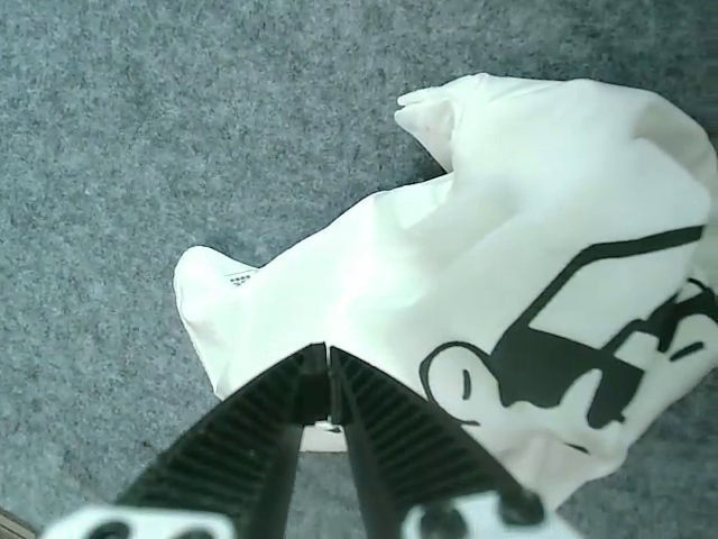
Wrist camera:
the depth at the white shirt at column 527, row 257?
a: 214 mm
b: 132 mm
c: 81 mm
b: 132 mm

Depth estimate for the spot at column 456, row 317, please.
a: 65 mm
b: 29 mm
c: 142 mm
c: 142 mm

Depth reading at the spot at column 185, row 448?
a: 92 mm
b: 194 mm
a: 92 mm

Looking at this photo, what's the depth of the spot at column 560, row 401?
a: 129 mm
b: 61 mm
a: 129 mm

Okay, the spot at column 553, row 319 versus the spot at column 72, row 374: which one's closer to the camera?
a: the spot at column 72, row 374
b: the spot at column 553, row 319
b: the spot at column 553, row 319

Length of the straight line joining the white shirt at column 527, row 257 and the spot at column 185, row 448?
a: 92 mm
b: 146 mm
a: 92 mm

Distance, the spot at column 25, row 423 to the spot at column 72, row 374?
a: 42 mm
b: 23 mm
a: 42 mm

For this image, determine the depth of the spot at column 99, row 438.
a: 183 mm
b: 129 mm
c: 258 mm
c: 258 mm

